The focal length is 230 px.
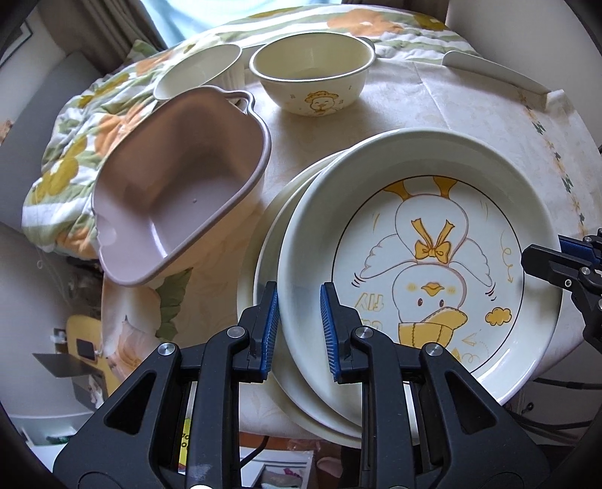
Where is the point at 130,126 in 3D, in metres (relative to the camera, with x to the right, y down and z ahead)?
(-0.582, -0.357, 0.574)

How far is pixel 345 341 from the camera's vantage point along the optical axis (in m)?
0.073

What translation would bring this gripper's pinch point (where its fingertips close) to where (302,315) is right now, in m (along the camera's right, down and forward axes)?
(0.001, 0.006, -0.023)

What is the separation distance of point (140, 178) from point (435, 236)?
254 millimetres

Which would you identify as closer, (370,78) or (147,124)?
(147,124)

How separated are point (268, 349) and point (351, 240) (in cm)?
8.1

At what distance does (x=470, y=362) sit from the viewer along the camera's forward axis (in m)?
0.092

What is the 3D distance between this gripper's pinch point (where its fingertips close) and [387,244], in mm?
57

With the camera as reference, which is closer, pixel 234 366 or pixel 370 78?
pixel 234 366

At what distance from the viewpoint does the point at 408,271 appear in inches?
4.86

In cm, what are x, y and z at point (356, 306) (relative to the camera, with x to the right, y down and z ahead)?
(3.1, 4.2, 12.3)

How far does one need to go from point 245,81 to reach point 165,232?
0.206 metres

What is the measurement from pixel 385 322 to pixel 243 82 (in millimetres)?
274

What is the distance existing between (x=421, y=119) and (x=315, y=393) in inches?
9.61

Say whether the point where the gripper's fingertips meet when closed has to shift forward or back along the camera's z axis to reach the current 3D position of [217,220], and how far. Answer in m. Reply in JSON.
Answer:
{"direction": "back", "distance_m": 0.019}

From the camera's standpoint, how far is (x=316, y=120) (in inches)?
8.04

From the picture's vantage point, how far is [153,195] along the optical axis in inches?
7.82

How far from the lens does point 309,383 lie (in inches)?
3.34

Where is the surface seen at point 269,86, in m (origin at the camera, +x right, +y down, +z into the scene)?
(-0.027, -0.120, 0.166)

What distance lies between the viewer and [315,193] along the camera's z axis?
122 mm

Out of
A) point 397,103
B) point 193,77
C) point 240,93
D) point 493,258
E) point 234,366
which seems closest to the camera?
point 234,366

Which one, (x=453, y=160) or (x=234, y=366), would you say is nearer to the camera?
(x=234, y=366)

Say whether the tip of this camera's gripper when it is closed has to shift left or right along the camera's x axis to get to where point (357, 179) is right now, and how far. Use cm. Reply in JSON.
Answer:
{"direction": "right", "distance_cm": 3.3}

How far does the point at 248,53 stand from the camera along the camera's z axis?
231 mm

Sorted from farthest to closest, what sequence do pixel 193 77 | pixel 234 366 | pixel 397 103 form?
pixel 193 77
pixel 397 103
pixel 234 366

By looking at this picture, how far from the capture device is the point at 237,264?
166 mm

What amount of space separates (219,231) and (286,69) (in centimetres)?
18.9
